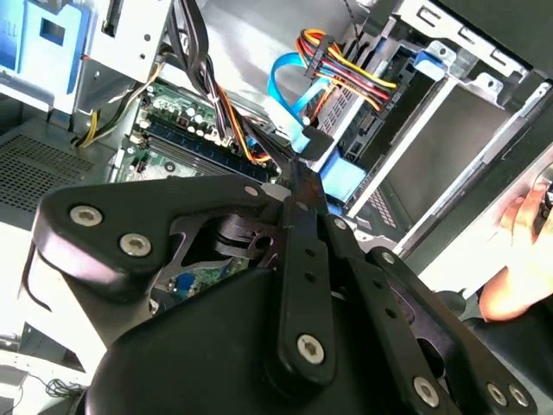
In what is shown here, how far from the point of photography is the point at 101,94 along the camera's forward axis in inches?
8.79

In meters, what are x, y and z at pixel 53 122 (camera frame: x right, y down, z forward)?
(-0.234, -0.088, 0.356)

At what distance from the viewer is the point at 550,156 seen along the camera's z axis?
1.285 ft

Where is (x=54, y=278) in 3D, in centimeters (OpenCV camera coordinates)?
(-4.5, 1.5, 6.8)

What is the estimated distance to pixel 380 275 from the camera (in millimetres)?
99

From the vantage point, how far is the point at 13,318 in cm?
29.4

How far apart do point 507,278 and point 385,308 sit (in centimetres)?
50.0

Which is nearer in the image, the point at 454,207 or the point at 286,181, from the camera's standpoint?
the point at 286,181

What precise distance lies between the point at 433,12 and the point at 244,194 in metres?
0.135

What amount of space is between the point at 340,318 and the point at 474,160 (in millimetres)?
171

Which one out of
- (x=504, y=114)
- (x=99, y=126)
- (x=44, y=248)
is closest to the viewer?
(x=44, y=248)

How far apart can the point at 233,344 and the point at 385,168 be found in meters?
0.185

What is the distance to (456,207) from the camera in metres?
0.218

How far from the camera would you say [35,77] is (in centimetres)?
17.7

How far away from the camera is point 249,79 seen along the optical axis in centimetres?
34.4

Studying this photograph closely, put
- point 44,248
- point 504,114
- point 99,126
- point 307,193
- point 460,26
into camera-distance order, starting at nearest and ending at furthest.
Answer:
point 44,248 → point 307,193 → point 460,26 → point 504,114 → point 99,126

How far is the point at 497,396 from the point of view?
0.258ft

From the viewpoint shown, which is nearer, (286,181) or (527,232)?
(286,181)

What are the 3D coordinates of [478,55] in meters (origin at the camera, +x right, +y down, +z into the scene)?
(0.105, -0.077, 0.175)

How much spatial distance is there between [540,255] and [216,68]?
1.375 feet

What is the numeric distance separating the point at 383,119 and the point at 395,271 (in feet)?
0.401

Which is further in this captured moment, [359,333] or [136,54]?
[136,54]

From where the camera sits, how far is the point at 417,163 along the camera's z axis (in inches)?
11.83
